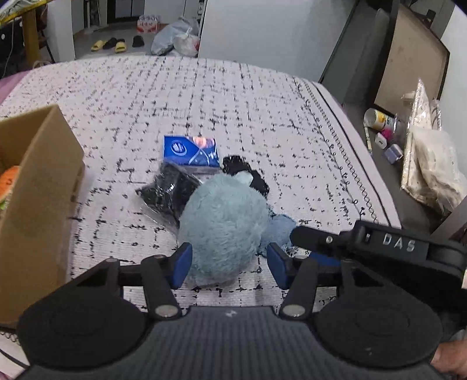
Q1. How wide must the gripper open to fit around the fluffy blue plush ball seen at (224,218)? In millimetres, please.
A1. Best guess: 67mm.

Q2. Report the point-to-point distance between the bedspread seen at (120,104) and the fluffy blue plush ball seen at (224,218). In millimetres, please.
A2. About 306mm.

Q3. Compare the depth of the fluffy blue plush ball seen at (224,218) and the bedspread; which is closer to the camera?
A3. Going with the fluffy blue plush ball.

